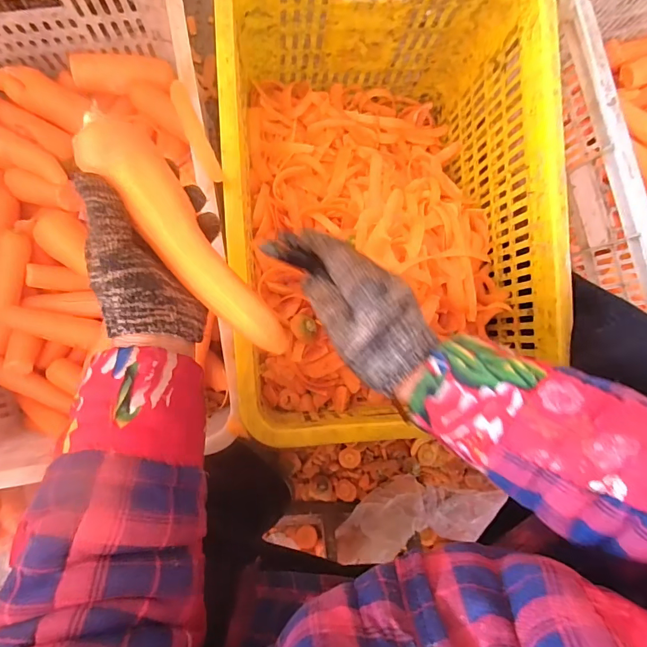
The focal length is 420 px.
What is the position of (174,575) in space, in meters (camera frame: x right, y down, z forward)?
(-0.091, 0.153, 0.246)

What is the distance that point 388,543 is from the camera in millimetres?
652

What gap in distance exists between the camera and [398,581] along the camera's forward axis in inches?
9.46

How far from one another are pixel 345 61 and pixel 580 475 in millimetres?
627

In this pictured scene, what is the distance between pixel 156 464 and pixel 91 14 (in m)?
0.538

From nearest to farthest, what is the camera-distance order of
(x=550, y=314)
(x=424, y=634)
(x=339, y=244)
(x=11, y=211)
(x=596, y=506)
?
(x=424, y=634) < (x=596, y=506) < (x=339, y=244) < (x=550, y=314) < (x=11, y=211)

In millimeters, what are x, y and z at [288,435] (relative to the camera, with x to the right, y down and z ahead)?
(-37, 116, 428)

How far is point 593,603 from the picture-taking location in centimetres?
19.2

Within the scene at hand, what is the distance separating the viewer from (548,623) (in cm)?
18.3

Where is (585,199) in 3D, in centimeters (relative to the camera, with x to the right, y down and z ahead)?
(34.7, -16.3, 58.7)

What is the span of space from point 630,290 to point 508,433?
1.341 feet

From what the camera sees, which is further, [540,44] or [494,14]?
[494,14]

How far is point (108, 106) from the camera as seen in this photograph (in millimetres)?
578

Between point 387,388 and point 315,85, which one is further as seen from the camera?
point 315,85

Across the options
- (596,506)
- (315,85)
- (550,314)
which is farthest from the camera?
(315,85)

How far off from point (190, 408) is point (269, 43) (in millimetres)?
531

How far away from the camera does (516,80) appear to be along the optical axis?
0.532m

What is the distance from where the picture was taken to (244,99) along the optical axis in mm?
662

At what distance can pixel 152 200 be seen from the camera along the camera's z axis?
0.278 meters

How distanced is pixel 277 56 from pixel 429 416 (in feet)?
1.837

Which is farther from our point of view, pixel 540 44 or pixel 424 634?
pixel 540 44

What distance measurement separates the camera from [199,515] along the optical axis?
27.5cm

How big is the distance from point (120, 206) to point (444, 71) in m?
0.602
